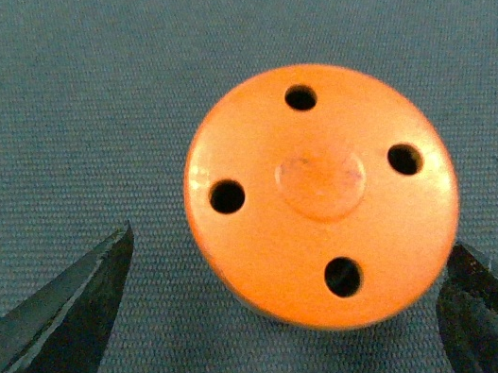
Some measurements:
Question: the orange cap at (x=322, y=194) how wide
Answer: ~54 millimetres

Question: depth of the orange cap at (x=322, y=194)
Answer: ~69 millimetres

